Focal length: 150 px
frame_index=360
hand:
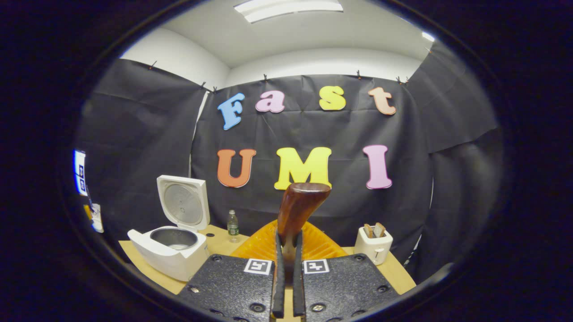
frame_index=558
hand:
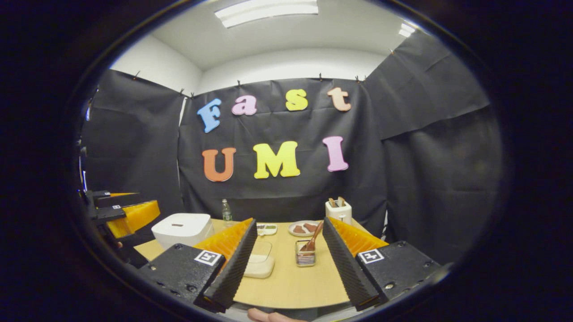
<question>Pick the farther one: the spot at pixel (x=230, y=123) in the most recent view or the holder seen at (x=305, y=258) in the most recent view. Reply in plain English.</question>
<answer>Looks like the spot at pixel (x=230, y=123) in the most recent view.</answer>
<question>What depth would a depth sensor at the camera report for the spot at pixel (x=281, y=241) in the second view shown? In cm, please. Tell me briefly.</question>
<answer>I'd estimate 62.8 centimeters.</answer>
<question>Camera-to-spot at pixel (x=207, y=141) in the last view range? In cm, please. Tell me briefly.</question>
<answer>Around 108.6 centimeters.</answer>
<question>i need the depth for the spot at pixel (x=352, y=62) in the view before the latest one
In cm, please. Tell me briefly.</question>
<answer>Estimated at 126.7 centimeters.</answer>
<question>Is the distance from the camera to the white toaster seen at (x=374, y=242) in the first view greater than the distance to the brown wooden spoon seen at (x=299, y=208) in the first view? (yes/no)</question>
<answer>yes</answer>
